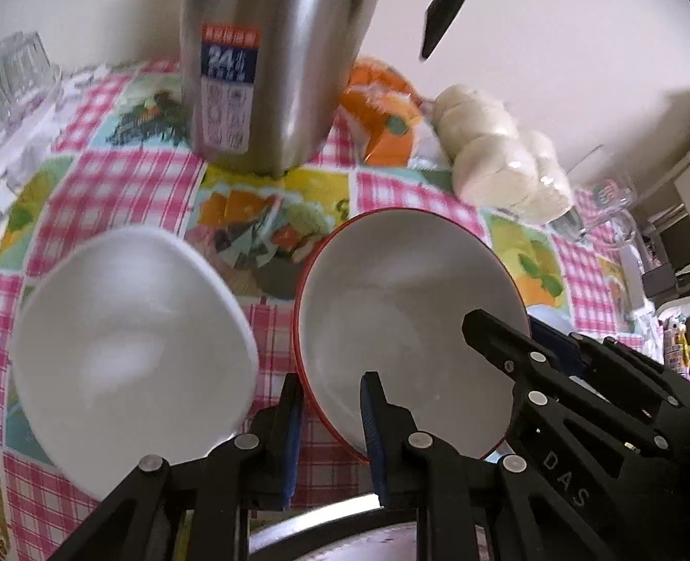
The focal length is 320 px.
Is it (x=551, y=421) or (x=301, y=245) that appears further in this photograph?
(x=301, y=245)

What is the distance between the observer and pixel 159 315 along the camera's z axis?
15.0 centimetres

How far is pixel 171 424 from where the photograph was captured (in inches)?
5.20

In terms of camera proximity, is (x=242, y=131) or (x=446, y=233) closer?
(x=446, y=233)

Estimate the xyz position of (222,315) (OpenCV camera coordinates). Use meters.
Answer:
(-0.050, 0.014, 0.120)

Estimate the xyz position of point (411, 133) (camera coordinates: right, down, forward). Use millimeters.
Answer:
(56, -122, 237)

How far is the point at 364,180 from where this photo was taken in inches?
9.79

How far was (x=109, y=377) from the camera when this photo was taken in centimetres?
13.4

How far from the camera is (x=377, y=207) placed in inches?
9.44

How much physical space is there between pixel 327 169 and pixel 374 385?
0.620ft

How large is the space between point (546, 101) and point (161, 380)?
55.8cm

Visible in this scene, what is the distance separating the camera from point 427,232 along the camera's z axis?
0.152 metres

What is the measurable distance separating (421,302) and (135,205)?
20.1 centimetres

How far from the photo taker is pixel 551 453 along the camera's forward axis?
0.063 m

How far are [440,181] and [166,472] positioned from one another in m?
0.293

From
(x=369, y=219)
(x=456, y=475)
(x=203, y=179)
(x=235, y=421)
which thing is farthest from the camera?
(x=203, y=179)

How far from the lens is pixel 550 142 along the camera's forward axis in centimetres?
26.7

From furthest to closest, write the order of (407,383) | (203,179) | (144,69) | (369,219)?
(144,69), (203,179), (407,383), (369,219)

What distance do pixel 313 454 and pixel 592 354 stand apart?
0.157 meters

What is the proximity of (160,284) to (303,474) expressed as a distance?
0.425 feet

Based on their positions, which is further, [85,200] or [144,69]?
[144,69]

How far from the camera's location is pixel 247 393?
106 mm

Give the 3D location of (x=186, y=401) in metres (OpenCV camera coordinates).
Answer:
(-0.082, 0.062, 0.140)
